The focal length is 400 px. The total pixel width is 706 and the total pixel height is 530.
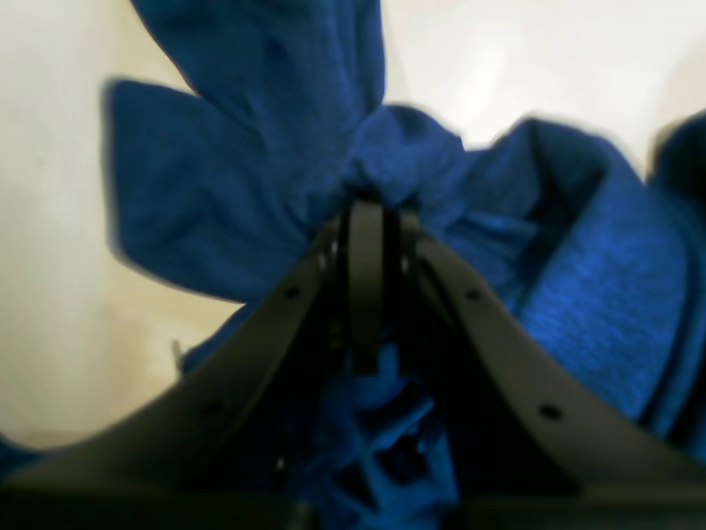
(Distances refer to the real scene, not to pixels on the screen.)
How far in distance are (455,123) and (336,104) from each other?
0.164 feet

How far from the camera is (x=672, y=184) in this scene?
13.7 cm

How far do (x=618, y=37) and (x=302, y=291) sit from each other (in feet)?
0.51

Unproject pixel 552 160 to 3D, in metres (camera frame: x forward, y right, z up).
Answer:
(0.136, 0.070, 0.037)

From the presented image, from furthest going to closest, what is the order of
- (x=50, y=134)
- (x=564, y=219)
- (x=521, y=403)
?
(x=50, y=134)
(x=564, y=219)
(x=521, y=403)

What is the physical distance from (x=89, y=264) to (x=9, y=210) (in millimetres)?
49

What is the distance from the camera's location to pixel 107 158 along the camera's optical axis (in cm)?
19.3

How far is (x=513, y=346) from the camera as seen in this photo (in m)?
0.07

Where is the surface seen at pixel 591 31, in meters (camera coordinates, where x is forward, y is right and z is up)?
(0.146, 0.090, 0.088)

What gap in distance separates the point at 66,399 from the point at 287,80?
7.85 inches

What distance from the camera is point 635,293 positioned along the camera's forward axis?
0.13 metres

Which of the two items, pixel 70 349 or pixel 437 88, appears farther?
pixel 70 349

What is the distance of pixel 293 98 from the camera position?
0.15m

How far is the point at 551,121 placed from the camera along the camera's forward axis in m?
0.15

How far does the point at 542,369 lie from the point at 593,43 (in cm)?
14.5

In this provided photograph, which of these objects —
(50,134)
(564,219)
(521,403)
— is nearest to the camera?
(521,403)

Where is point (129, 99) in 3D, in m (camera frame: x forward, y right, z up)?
(0.172, -0.092, 0.068)

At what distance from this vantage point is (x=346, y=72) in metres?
0.14

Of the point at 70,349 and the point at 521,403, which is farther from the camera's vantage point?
the point at 70,349

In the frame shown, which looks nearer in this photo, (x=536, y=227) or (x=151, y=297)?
(x=536, y=227)

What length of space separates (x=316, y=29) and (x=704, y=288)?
0.16 metres

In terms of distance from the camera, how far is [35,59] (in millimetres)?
192

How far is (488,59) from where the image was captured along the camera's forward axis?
6.09 inches
